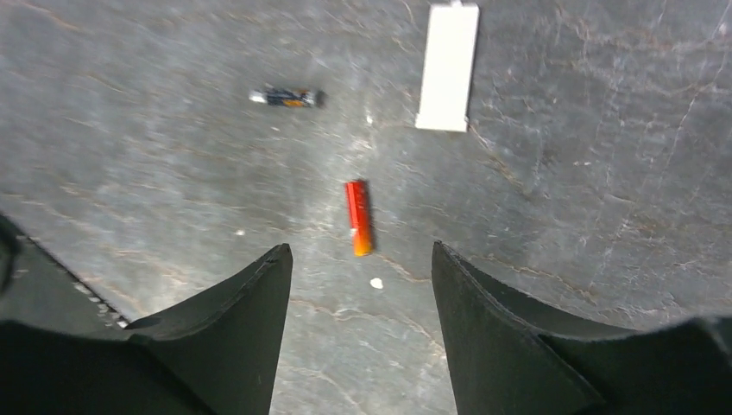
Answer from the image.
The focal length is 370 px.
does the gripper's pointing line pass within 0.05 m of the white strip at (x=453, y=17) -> No
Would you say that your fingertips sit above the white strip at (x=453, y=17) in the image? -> No
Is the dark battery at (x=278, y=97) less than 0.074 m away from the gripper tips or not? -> No
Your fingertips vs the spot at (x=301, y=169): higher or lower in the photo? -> Lower
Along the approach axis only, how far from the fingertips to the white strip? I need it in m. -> 0.112 m
